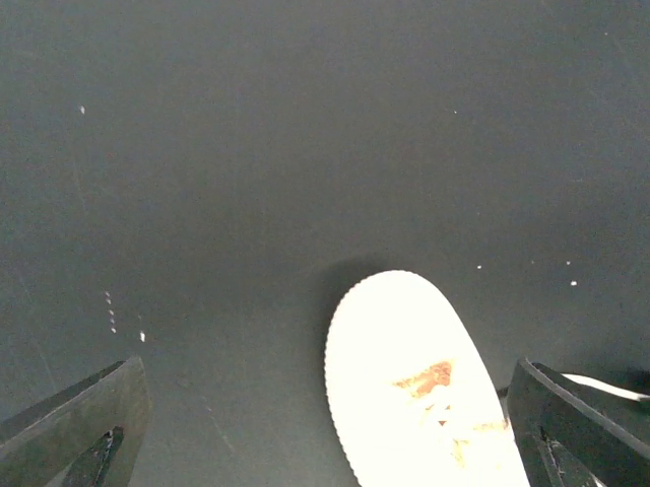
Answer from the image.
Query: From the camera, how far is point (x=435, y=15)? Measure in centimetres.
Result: roughly 41.6 centimetres
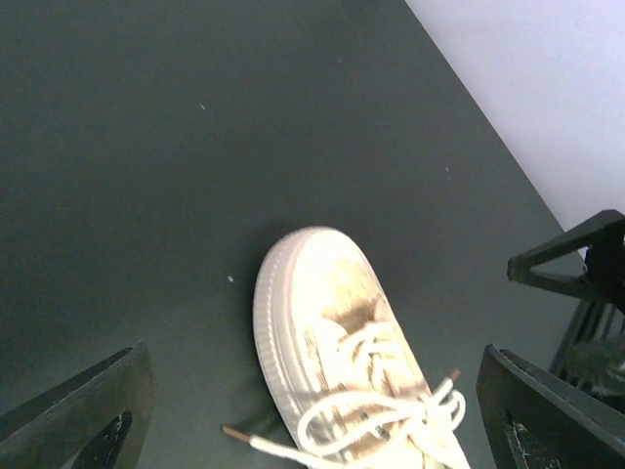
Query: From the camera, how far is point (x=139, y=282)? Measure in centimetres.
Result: roughly 23.7 centimetres
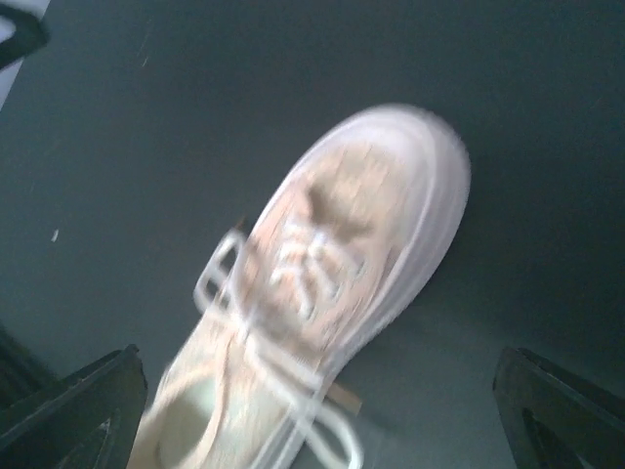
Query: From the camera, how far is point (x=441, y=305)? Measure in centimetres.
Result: roughly 21.1 centimetres
